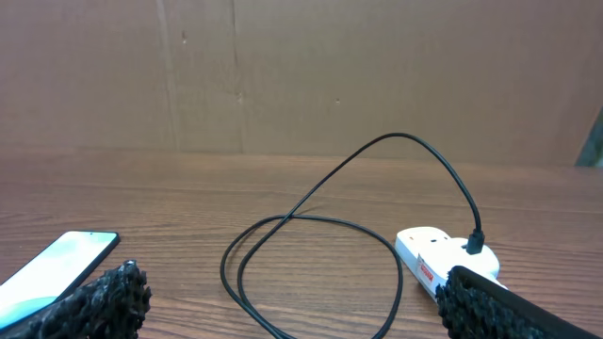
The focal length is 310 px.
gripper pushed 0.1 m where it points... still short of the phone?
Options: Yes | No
Yes
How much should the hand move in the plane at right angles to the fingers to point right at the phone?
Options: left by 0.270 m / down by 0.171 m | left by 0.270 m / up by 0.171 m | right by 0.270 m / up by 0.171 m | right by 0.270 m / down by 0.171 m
left by 0.270 m / down by 0.171 m
